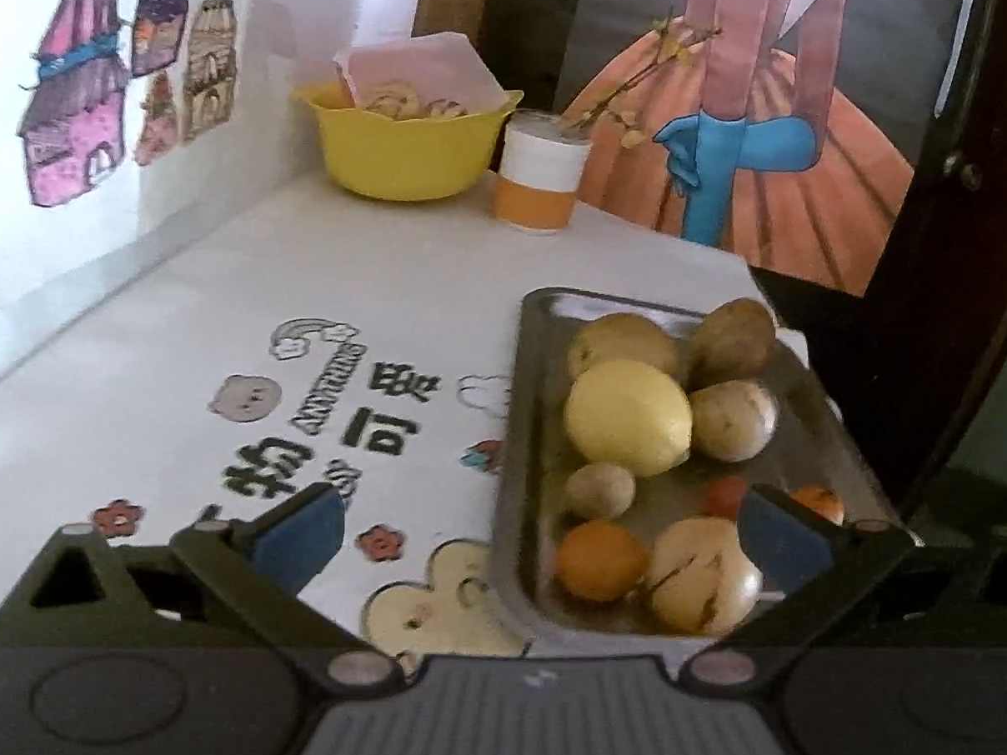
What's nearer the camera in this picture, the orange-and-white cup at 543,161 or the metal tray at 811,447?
the metal tray
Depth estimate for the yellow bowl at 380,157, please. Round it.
51 centimeters
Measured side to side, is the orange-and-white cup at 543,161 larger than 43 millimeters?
yes
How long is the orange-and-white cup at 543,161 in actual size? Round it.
11 centimeters
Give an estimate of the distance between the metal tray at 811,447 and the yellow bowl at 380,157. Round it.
41 centimeters
